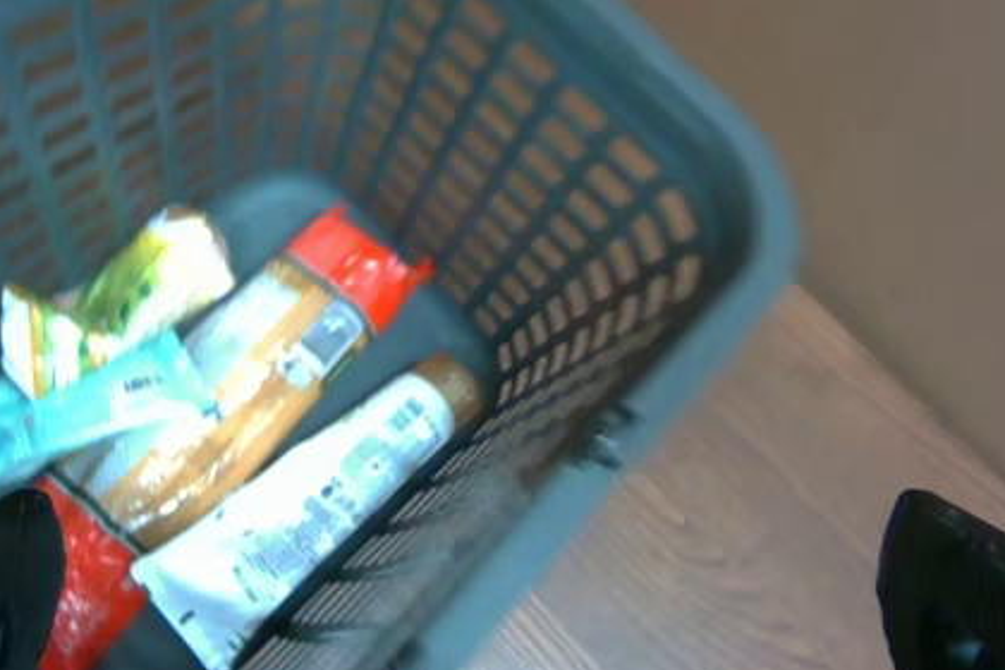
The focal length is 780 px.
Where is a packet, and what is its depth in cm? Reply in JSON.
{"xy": [233, 565], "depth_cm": 39.2}
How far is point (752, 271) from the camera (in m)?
0.298
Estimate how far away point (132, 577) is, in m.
0.397
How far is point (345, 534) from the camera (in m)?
0.418
